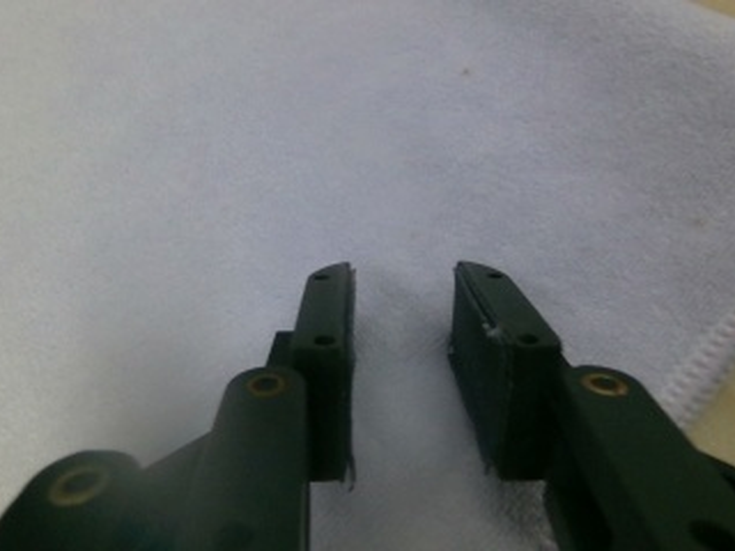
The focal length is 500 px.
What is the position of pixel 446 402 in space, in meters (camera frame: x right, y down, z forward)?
(0.015, 0.025, 0.097)

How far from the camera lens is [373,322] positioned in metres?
0.112

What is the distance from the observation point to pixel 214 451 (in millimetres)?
57

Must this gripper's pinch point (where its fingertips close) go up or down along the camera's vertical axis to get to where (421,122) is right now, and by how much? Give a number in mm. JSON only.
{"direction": "up", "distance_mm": 51}

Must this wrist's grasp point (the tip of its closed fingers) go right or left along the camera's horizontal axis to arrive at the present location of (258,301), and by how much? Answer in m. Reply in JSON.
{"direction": "left", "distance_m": 0.034}

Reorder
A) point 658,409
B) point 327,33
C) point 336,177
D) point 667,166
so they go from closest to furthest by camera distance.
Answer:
point 658,409
point 667,166
point 336,177
point 327,33

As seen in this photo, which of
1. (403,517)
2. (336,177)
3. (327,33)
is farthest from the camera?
(327,33)

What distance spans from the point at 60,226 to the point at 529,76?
152 mm

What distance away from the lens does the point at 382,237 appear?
0.126 metres

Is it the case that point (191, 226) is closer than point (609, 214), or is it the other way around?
point (609, 214)

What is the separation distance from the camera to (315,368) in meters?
0.075

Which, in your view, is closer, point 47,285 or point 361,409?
point 361,409

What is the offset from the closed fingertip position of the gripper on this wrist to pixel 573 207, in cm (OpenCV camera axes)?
(3.9, -2.2, 0.0)

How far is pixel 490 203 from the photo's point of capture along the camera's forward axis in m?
0.122

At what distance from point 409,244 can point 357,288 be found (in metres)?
0.017

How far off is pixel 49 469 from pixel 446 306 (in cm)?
7.7

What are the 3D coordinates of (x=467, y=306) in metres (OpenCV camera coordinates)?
(0.018, 0.006, 0.090)

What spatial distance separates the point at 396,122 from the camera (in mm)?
149

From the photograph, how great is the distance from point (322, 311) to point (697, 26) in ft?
0.454

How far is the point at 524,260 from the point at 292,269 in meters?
0.057

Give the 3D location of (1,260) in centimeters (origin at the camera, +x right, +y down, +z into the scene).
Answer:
(-11.7, -0.5, 15.6)

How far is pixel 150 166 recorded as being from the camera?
16.5 centimetres

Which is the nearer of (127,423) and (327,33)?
(127,423)

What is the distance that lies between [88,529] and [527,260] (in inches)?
3.63

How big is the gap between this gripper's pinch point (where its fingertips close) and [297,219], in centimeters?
4.3

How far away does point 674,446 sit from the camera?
5.8 centimetres

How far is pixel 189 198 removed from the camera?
15.6 centimetres
